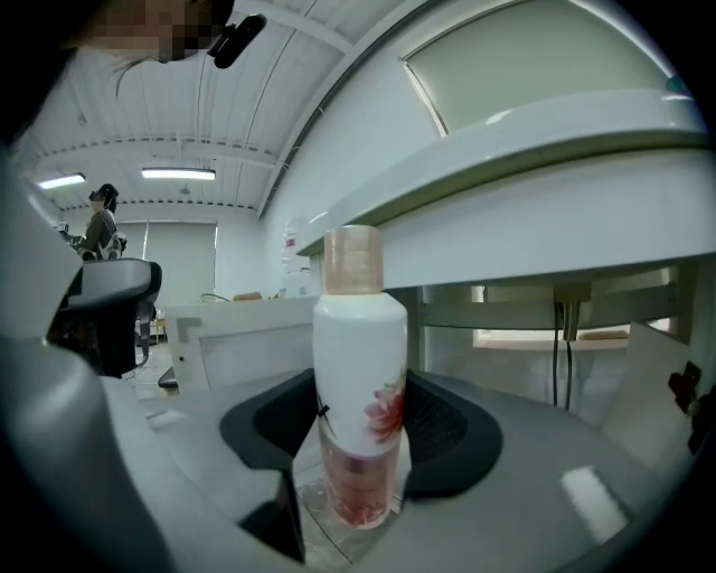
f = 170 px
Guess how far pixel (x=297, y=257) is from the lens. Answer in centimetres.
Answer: 129.5 centimetres
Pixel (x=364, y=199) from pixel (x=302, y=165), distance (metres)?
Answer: 2.170 metres
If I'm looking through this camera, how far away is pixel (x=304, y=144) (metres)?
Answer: 1.713 metres
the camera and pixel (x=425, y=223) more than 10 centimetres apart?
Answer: yes
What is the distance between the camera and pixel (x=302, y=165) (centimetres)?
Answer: 174.1 centimetres
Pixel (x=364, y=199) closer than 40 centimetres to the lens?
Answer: yes
